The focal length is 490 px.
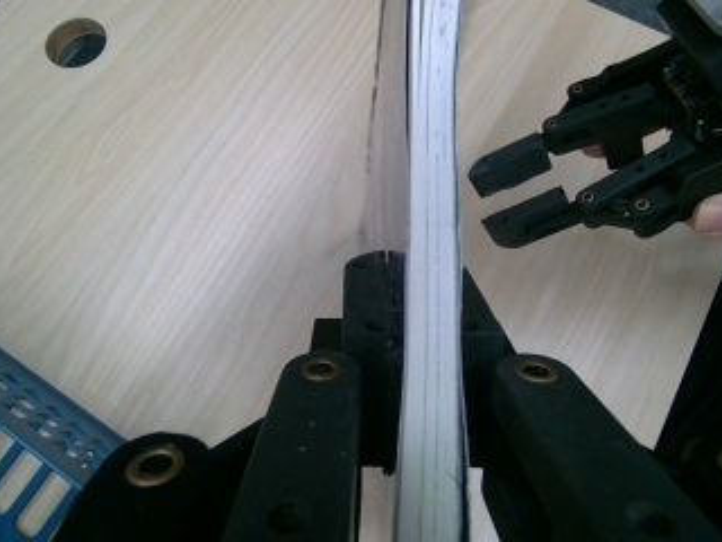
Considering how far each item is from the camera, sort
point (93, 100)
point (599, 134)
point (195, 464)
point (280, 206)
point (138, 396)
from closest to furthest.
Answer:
point (195, 464) < point (599, 134) < point (138, 396) < point (280, 206) < point (93, 100)

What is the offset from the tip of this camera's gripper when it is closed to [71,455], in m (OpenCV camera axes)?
(-0.156, 0.085, 0.132)

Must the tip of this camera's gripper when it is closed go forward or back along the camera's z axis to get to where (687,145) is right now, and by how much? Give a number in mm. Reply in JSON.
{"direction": "forward", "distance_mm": 90}

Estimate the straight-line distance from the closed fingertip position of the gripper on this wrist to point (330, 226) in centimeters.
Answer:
24.0

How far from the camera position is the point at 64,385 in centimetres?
31.9

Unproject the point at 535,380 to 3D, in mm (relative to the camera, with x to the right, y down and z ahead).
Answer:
(26, 16, 74)

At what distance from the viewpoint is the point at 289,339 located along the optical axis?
0.33 metres

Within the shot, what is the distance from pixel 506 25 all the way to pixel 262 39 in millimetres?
198

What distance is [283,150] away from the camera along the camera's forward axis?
36.6 cm

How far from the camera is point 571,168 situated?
360 millimetres

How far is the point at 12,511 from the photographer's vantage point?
29.5 centimetres

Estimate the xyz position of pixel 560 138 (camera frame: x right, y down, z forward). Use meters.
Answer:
(0.103, -0.068, 0.252)

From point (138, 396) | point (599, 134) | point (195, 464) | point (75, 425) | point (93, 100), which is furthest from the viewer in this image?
point (93, 100)

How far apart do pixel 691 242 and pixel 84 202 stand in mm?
435

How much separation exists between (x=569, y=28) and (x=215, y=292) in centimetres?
34.7

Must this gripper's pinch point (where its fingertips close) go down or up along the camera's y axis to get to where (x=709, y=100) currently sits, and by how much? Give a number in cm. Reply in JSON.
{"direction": "up", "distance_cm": 7.7}

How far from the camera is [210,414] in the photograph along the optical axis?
0.31 metres

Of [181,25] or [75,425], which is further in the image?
[181,25]

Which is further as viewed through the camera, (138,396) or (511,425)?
(138,396)

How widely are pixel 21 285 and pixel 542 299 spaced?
360mm

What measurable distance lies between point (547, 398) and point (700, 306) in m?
0.33

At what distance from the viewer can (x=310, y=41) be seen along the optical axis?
15.51 inches

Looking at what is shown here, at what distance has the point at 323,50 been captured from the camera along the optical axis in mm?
391

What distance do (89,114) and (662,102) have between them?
0.39m

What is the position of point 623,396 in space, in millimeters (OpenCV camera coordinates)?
(169, 80, 313)

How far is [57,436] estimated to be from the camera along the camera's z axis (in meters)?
0.25

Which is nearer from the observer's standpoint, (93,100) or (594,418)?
(594,418)
